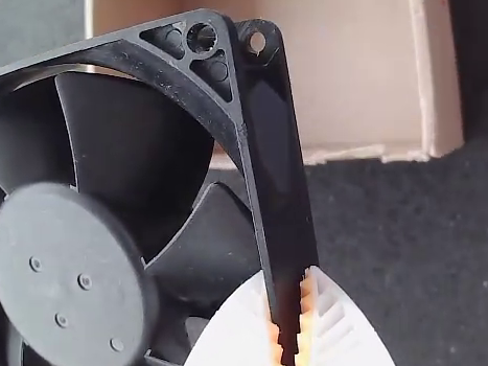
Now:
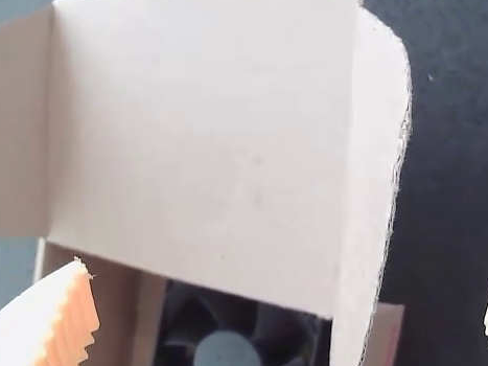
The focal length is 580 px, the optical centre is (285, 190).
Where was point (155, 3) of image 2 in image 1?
out of view
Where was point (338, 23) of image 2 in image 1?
out of view
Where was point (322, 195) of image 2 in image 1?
out of view
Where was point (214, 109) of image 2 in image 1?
out of view
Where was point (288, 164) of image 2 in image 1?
out of view
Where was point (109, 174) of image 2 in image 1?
out of view
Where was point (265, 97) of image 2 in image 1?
out of view
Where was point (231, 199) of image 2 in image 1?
out of view
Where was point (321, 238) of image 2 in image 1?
out of view
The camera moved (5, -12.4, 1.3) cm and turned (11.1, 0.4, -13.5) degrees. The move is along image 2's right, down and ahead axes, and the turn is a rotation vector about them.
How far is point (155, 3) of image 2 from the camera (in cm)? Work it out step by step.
Same point in image 1: out of view, so can't triangulate
Depth ≈ 22.8 cm
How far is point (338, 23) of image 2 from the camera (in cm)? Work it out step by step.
Same point in image 1: out of view, so can't triangulate
Depth ≈ 19.4 cm
